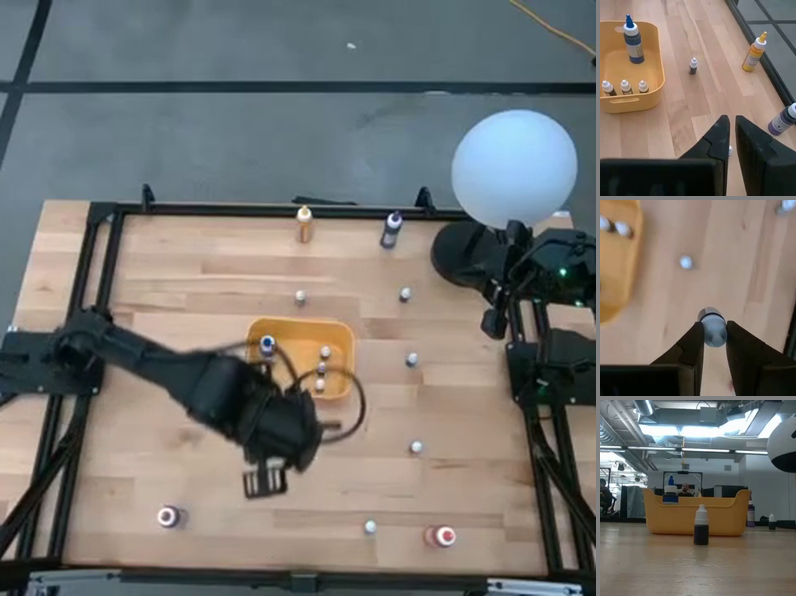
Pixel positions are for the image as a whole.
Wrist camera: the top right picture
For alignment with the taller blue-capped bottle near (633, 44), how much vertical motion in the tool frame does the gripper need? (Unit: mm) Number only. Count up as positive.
30
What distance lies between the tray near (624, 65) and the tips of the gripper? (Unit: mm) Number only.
396
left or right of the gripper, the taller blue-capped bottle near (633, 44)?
left
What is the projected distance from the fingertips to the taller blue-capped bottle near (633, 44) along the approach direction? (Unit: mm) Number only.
305
